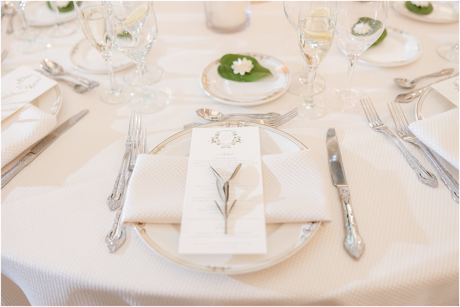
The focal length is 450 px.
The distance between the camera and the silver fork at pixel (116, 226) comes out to 595 mm.
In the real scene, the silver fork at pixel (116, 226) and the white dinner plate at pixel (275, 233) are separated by 208 mm, point to point.
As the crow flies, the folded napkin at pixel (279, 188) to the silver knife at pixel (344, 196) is 91 mm.
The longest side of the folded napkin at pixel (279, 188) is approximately 265 mm.
